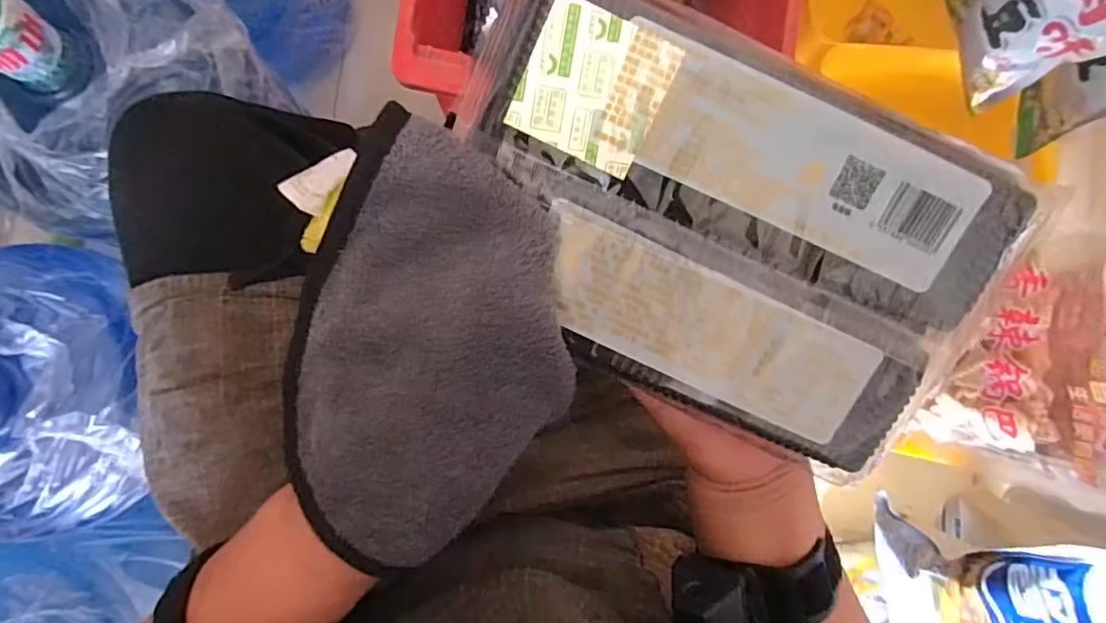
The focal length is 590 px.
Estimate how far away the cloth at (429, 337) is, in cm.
22.6
